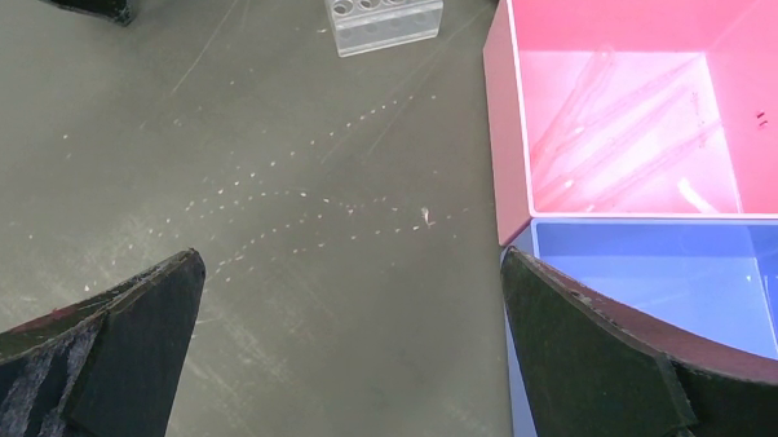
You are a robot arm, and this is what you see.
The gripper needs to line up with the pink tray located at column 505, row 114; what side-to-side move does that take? Something like 88 mm right.
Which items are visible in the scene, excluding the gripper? Two open bins, transparent tubes, a rack with round holes, a partly visible black object and a table.
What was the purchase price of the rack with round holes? The price of the rack cannot be determined from the photo.
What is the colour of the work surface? Dark grey.
